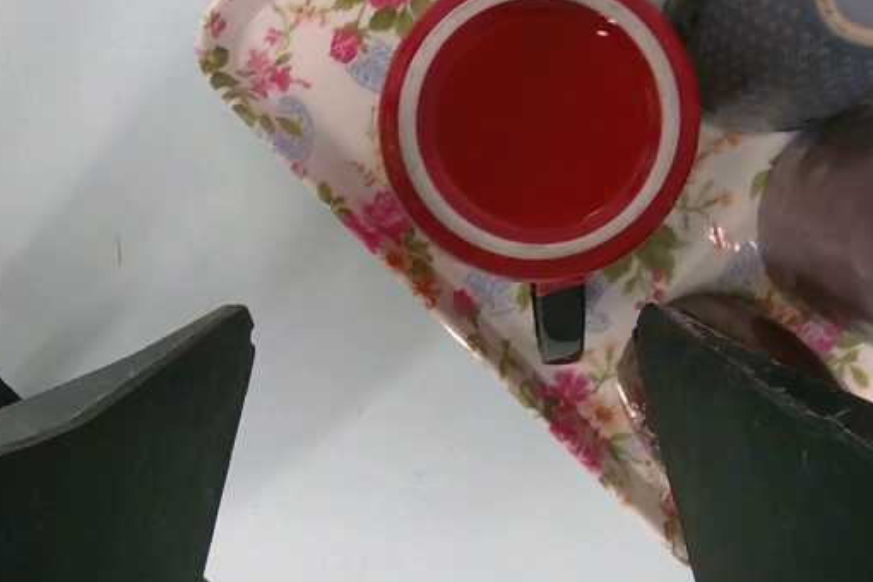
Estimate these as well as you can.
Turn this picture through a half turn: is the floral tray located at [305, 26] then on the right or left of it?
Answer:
Right.
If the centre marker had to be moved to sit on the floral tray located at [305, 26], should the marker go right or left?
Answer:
Left.
